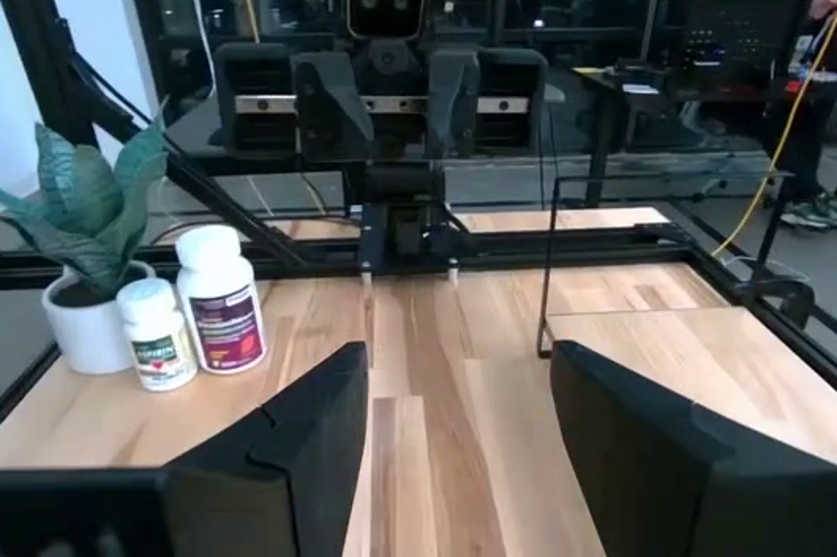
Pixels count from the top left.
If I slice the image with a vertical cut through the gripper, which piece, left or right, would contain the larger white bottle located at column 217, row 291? left
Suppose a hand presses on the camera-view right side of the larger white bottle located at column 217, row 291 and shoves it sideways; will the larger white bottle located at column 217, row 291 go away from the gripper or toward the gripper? away from the gripper
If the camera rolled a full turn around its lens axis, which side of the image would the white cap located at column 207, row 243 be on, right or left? left
